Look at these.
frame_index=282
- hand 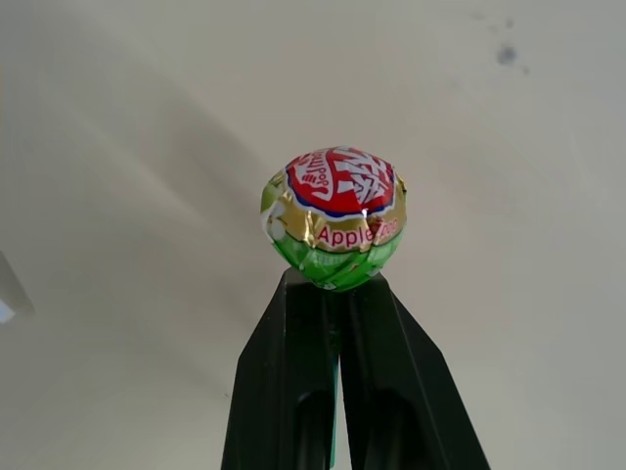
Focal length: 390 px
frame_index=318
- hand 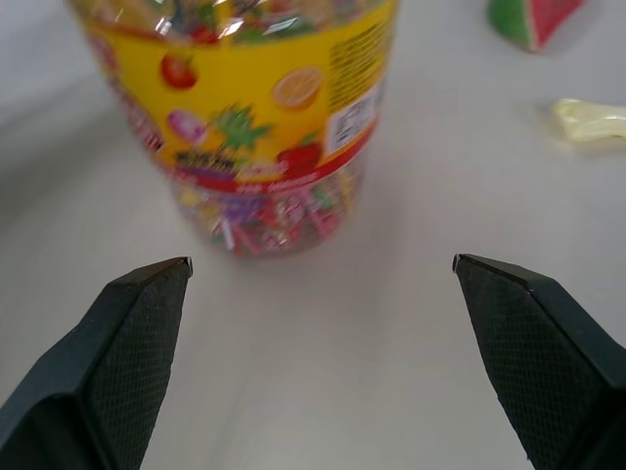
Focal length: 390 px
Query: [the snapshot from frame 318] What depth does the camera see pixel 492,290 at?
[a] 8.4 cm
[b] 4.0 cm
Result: a
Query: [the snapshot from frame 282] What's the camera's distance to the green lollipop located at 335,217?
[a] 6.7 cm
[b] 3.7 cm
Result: a
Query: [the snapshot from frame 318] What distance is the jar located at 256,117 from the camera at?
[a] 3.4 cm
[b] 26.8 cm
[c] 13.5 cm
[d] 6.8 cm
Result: c
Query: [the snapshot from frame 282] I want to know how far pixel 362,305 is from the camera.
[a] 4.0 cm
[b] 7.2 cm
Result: b
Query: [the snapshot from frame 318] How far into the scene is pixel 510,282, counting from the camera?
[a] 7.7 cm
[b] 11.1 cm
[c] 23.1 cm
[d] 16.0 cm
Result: a
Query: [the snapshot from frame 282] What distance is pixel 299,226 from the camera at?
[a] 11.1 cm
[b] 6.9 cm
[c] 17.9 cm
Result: b
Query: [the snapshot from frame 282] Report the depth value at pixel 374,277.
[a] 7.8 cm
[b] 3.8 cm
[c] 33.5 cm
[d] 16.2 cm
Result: a
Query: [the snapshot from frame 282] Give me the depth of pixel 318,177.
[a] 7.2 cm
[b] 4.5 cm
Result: a
